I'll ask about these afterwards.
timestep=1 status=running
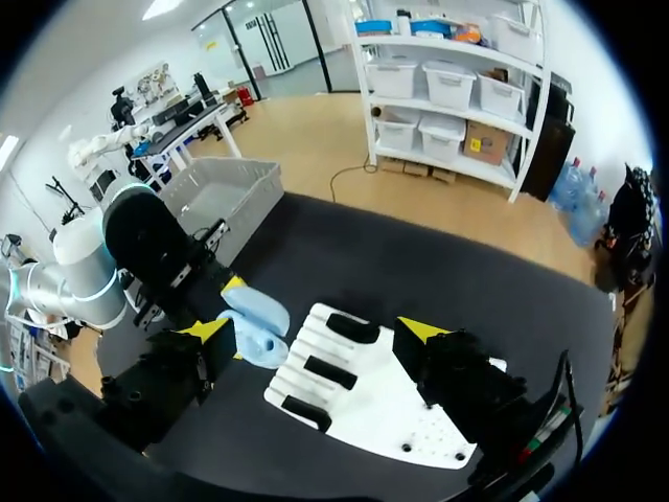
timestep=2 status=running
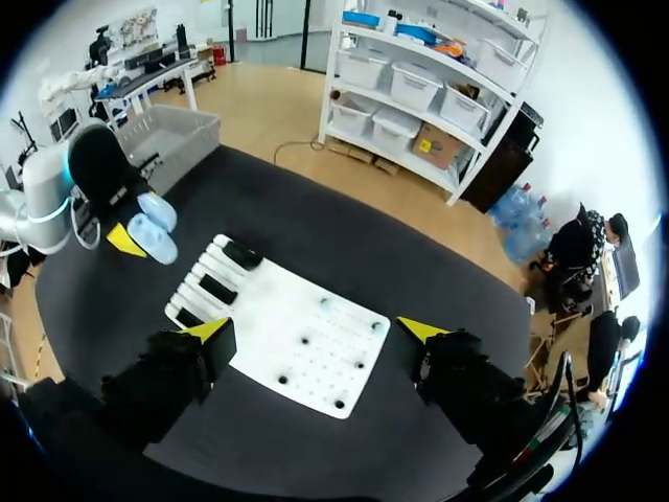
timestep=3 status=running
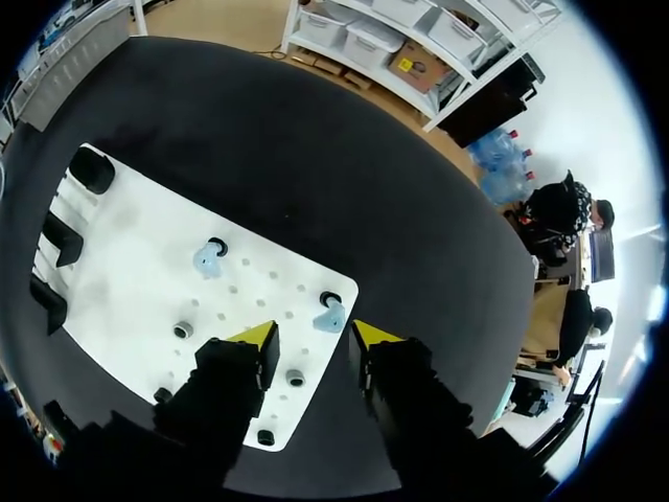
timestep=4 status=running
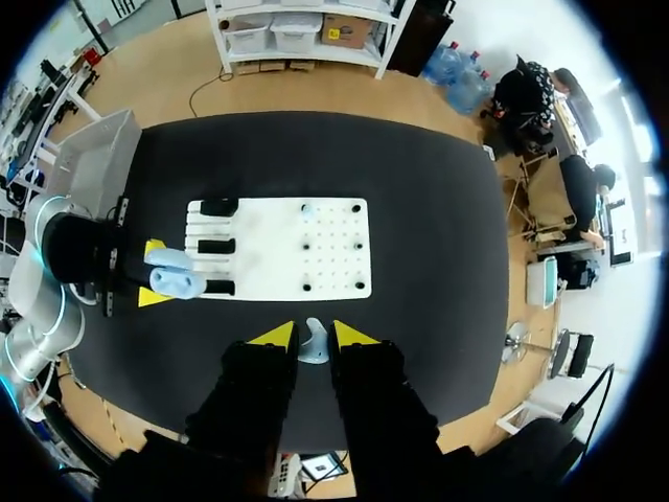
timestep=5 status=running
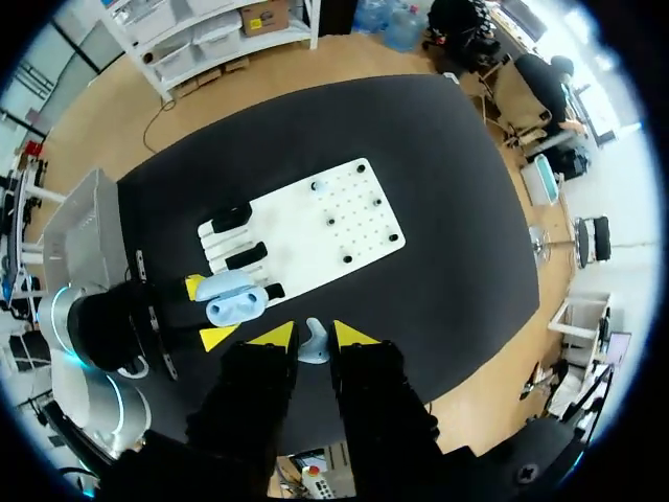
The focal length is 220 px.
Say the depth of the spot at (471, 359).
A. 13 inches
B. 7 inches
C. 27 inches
A
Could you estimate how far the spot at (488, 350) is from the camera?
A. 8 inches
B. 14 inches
B
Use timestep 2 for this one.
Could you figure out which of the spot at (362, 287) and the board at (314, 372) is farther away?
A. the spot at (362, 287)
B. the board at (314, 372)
A
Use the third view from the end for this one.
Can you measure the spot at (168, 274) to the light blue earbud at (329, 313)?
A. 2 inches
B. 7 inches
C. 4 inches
C
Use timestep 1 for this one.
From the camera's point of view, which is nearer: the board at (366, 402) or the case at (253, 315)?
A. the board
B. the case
B
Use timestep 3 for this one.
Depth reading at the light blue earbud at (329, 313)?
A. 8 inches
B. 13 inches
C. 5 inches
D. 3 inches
C
